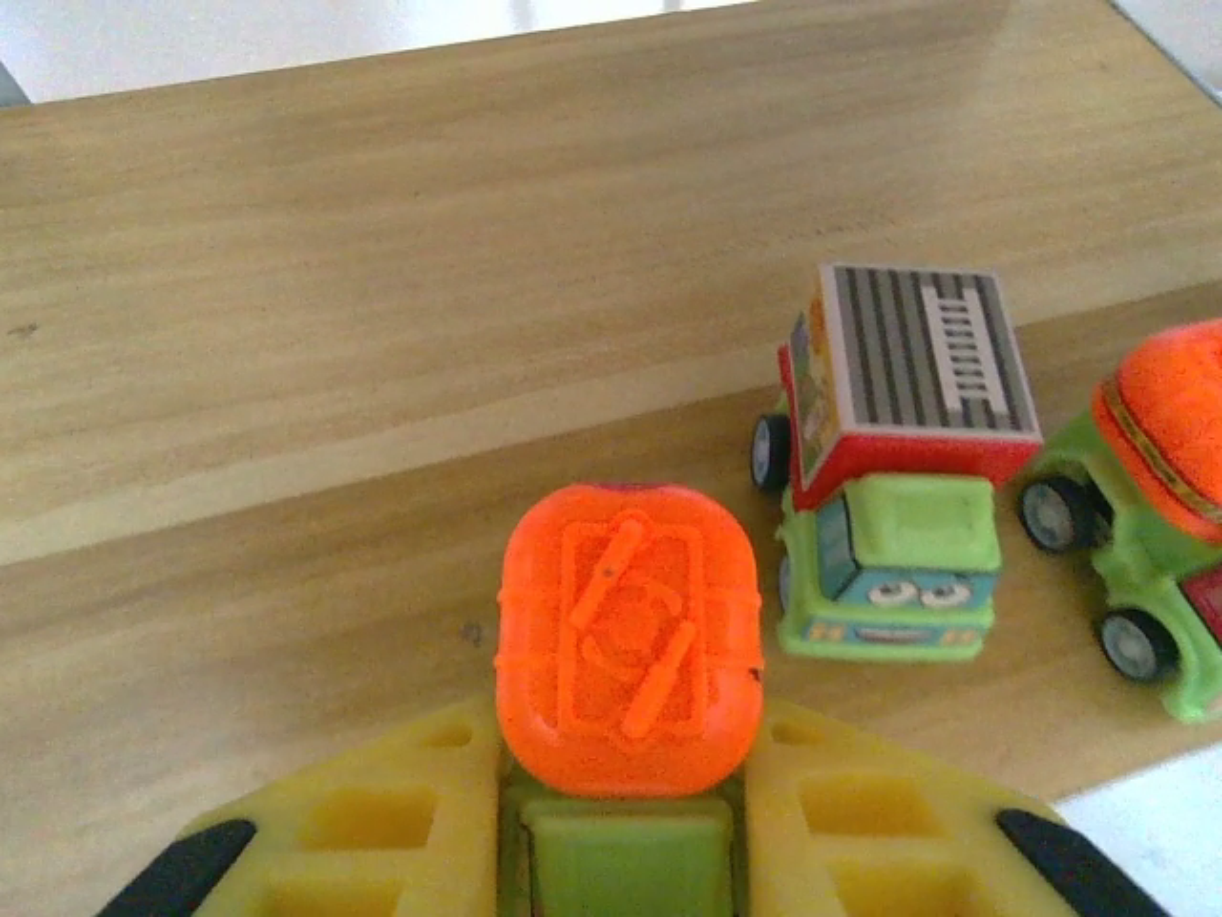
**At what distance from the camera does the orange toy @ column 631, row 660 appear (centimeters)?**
7 cm

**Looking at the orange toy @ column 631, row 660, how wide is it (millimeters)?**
24 mm

